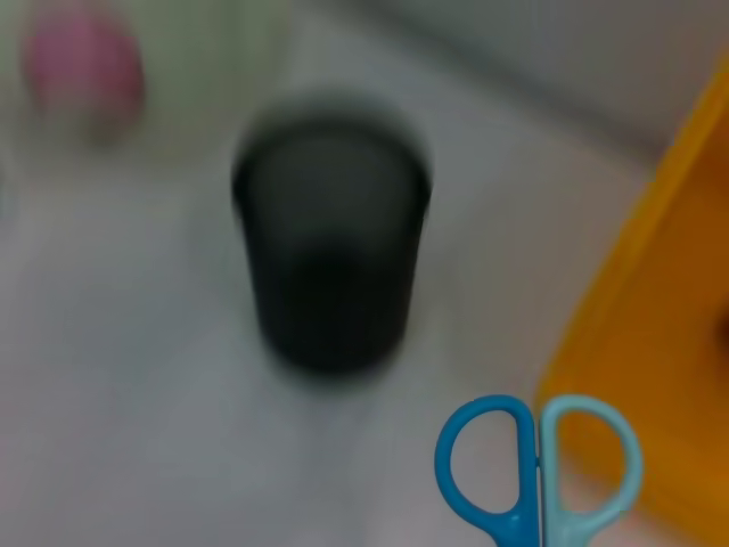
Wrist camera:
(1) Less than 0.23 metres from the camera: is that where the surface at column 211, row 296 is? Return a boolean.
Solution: False
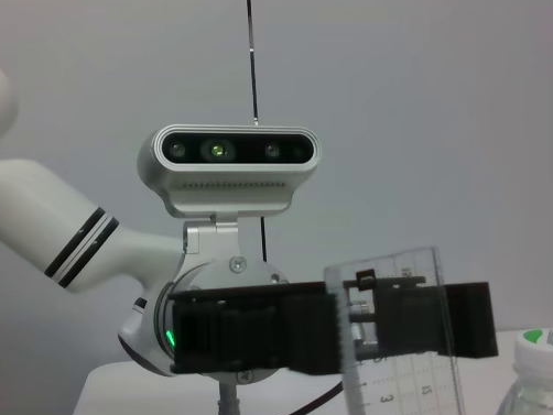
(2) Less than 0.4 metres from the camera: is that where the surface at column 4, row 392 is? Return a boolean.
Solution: False
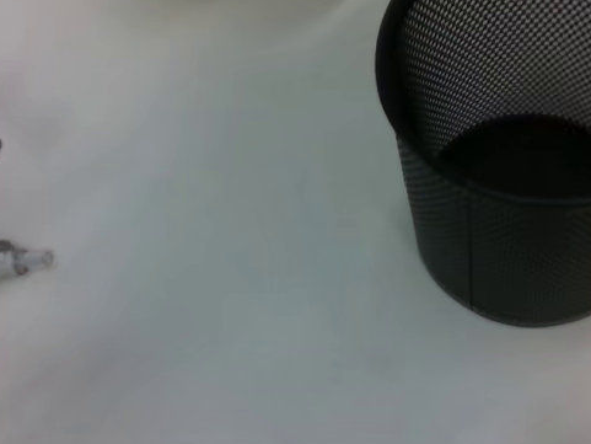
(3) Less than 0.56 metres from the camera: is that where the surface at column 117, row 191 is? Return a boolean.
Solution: True
